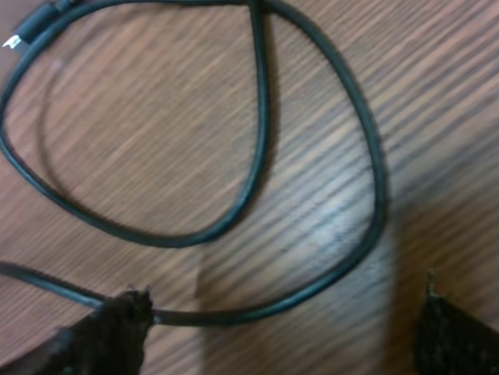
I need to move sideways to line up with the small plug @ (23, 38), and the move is 130mm to the left.
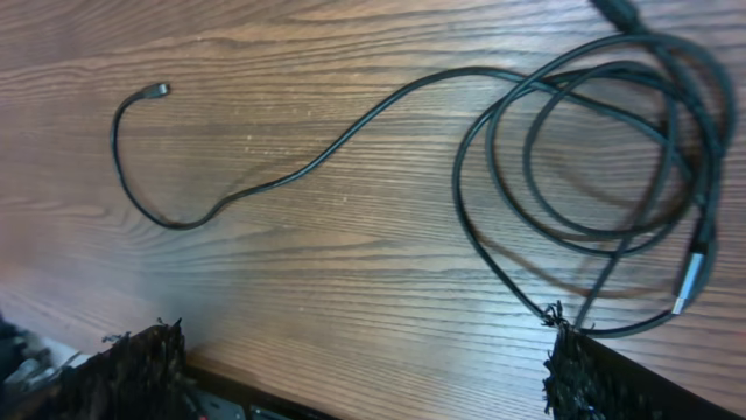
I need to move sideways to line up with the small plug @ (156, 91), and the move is 192mm to the left.
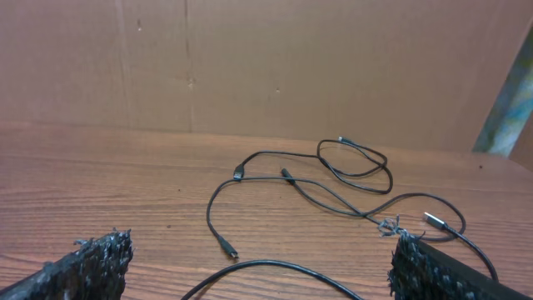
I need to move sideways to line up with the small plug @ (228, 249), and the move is 43mm to the left.
